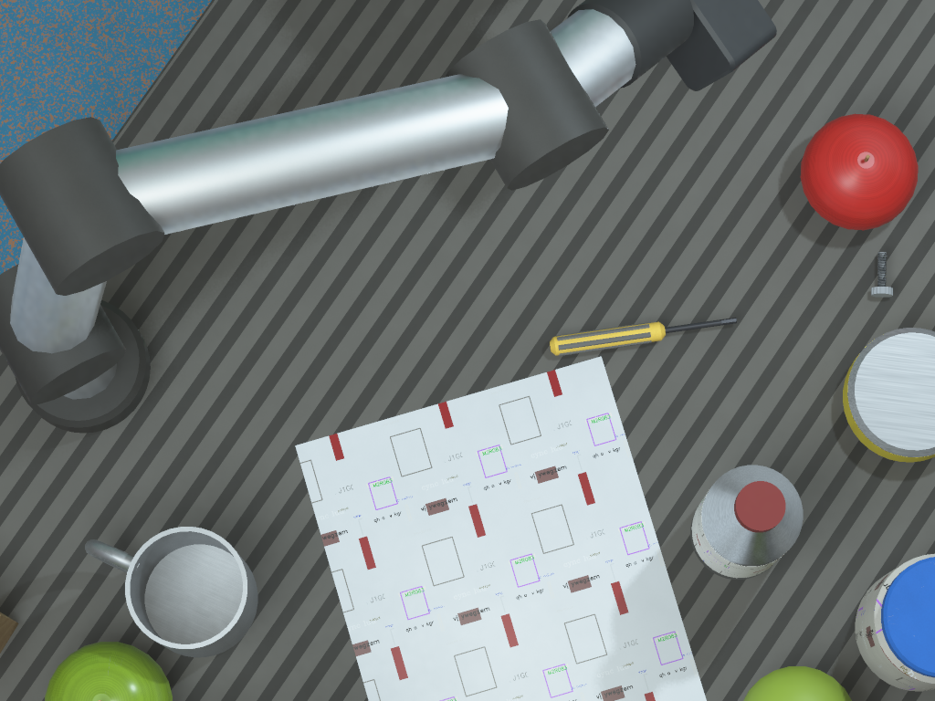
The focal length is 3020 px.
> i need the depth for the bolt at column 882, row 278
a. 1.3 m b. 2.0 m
b. 2.0 m
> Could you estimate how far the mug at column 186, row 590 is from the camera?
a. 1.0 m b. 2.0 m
b. 2.0 m
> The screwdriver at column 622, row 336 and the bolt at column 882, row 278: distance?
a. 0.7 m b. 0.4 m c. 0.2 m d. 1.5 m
c. 0.2 m
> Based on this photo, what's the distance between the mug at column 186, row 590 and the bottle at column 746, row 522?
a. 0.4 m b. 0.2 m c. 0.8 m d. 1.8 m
a. 0.4 m
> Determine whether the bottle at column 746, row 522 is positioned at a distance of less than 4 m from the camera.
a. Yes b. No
a. Yes
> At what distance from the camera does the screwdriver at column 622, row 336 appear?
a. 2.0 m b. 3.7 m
a. 2.0 m
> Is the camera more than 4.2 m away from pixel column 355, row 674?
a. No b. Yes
a. No
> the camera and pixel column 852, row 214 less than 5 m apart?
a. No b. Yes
b. Yes
